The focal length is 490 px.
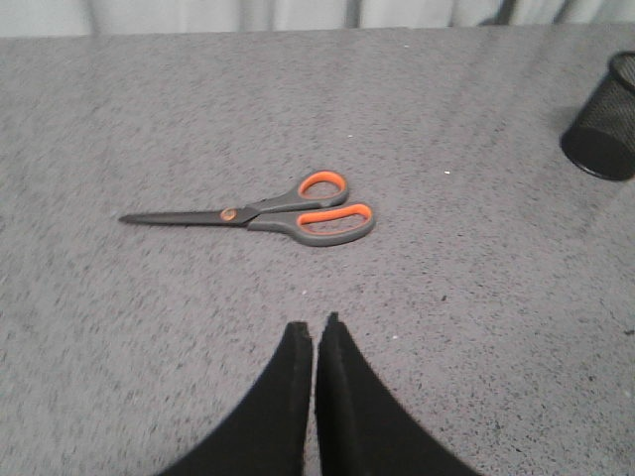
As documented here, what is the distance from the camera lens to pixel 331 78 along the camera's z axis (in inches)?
21.23

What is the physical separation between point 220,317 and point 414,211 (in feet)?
0.631

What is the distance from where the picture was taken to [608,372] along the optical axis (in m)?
0.352

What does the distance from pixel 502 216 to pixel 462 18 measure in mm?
384

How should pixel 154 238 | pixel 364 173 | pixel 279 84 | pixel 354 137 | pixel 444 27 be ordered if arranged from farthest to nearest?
pixel 444 27 → pixel 279 84 → pixel 354 137 → pixel 364 173 → pixel 154 238

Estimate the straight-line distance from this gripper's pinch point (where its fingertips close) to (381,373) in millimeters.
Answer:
224

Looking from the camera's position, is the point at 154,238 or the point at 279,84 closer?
the point at 154,238

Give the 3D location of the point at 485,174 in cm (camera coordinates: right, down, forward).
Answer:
(16.2, -4.3, 47.7)

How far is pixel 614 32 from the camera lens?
0.733 m

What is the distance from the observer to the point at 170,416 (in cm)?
28.8

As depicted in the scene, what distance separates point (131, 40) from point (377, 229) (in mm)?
339

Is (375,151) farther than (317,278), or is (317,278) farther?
(375,151)

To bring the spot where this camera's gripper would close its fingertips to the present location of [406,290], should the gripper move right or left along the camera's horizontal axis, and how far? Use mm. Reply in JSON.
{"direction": "right", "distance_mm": 67}

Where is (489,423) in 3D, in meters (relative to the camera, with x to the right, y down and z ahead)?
(0.109, 0.131, 0.314)

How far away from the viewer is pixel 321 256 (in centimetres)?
38.0

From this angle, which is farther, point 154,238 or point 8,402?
point 154,238

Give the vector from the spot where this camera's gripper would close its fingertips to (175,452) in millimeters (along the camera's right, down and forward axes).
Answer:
(-80, 98, 159)

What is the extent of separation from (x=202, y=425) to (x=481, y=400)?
17.8cm

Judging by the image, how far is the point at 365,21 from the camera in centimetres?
62.0

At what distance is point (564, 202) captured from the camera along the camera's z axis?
0.466 metres

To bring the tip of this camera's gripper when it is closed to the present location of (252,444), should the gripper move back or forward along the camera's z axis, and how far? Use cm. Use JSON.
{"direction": "back", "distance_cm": 5.0}

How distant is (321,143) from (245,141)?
72 mm

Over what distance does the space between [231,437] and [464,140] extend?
48.1 cm

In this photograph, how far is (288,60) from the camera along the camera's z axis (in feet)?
1.800

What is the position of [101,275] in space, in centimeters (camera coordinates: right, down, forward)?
(-14.9, 3.9, 33.9)

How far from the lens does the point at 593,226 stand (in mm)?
451

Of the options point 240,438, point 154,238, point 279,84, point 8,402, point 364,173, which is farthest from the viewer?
point 279,84
